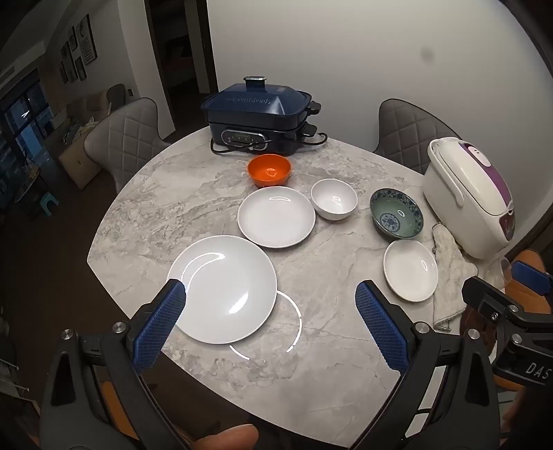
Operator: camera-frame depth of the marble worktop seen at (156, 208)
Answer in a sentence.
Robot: It's roughly 52.5 centimetres from the lens.
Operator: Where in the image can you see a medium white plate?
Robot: (276, 216)
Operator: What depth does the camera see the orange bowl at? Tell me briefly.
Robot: Roughly 56.5 centimetres.
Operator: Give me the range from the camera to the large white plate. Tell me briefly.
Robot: Approximately 39.0 centimetres.
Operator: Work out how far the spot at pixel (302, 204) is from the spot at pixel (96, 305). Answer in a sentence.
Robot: It comes to 168.6 centimetres.
